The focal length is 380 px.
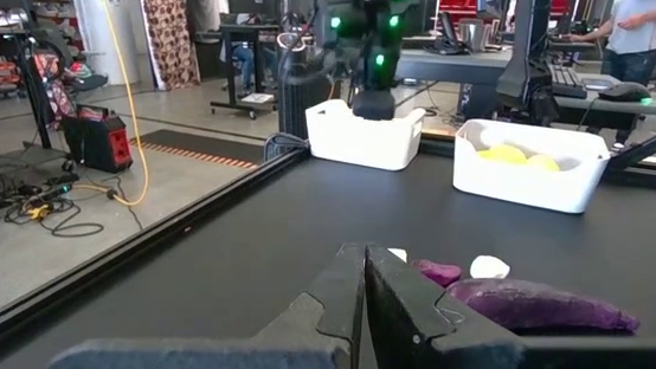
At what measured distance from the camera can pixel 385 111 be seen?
0.55 meters

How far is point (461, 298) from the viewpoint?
0.984 ft

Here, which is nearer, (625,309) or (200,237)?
(625,309)

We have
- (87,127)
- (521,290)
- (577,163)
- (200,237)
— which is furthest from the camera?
(87,127)

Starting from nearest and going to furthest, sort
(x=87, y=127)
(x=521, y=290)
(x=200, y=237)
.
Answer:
(x=521, y=290) → (x=200, y=237) → (x=87, y=127)

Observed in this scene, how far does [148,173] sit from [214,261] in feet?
9.08

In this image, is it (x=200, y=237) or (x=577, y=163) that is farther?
(x=577, y=163)

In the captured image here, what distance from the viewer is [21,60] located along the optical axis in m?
2.72

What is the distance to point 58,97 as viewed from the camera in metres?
3.11

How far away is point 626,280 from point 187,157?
315.4 cm

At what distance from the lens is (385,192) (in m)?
0.58

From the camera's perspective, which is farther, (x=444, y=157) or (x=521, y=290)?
(x=444, y=157)

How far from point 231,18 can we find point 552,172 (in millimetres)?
3281

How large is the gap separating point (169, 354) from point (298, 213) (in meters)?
0.48

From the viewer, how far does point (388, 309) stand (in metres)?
0.08

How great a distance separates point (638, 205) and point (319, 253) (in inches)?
18.87

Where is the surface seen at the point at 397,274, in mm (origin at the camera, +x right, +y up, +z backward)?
(15, -20, -83)

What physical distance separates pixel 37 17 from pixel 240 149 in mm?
1581

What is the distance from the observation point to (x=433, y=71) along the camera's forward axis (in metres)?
1.09

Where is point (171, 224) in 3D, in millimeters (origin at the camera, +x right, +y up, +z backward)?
(-187, -47, -455)

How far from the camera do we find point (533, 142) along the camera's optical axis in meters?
0.63

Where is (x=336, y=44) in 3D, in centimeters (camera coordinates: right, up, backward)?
(1.3, 20.1, -55.5)

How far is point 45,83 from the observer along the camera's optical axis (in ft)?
9.72
